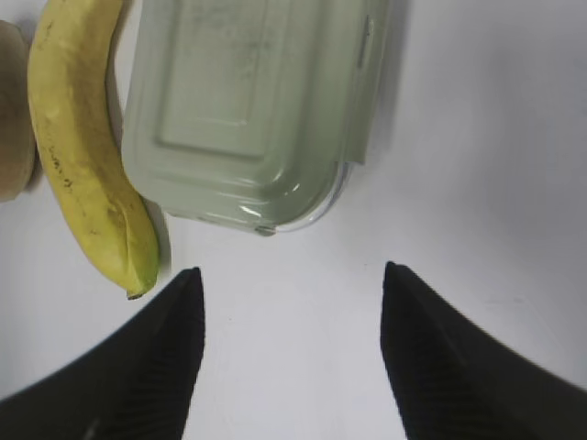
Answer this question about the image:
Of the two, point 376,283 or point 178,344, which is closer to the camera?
point 178,344

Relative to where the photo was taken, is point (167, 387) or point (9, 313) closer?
point (167, 387)

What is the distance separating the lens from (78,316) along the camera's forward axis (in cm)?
28.8

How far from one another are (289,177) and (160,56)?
8.0 cm

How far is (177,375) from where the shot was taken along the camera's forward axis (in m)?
0.096

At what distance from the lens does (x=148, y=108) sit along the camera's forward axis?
0.190 m

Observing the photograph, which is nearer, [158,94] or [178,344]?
[178,344]

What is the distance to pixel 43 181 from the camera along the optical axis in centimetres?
30.5

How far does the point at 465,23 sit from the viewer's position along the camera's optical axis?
0.192m

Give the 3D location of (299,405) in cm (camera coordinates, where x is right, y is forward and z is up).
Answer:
(0.2, 22.0, -9.9)

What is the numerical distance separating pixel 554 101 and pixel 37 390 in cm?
18.9

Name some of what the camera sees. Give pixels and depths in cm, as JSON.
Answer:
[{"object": "banana", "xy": [78, 148], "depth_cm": 24.5}, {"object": "lunch box", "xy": [249, 102], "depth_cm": 16.9}]

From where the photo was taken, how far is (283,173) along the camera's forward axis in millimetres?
162

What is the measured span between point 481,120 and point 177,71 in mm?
127

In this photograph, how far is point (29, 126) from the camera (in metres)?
0.287

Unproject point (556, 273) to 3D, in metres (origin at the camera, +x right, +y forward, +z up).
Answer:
(0.100, 0.174, -0.027)

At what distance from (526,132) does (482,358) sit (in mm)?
132

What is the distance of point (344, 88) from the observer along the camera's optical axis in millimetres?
160
